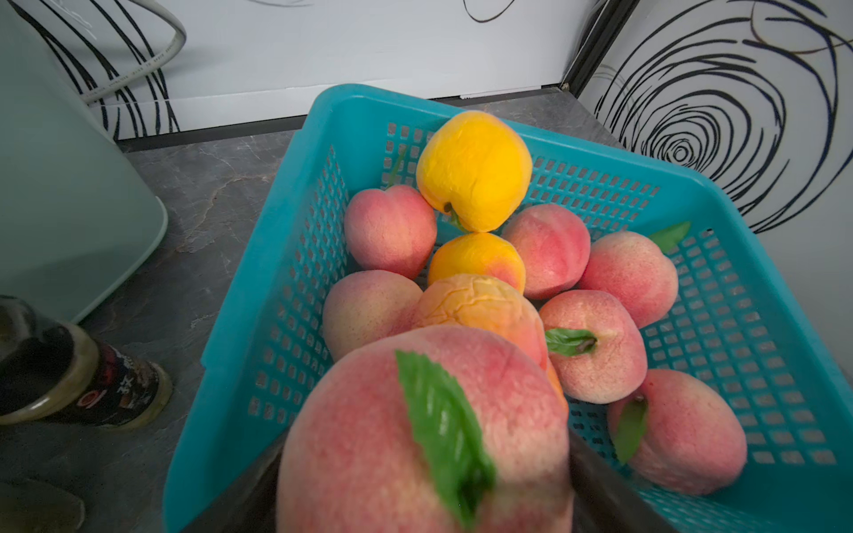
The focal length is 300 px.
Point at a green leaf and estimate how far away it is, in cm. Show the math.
Position in the image: (445, 426)
Endpoints: (419, 444), (477, 420)
Size in pixels = sqrt((477 - 419)**2 + (444 - 420)**2) = 63 px
True size ~ 1.4 cm
Distance = focal length * true size / size in pixels = 300 * 1.4 / 63 = 6.7 cm
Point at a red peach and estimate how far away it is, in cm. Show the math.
Position in the image: (389, 219)
Endpoints: (344, 218), (436, 238)
Size in pixels = sqrt((436 - 344)**2 + (238 - 218)**2) = 94 px
True size ~ 7.0 cm
Distance = focal length * true size / size in pixels = 300 * 7.0 / 94 = 22.3 cm
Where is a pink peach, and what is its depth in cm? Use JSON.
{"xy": [546, 232], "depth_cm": 23.9}
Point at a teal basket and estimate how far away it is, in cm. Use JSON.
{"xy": [735, 336], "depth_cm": 22.6}
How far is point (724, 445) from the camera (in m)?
0.181
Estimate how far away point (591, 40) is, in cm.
50.9
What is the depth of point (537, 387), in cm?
7.9
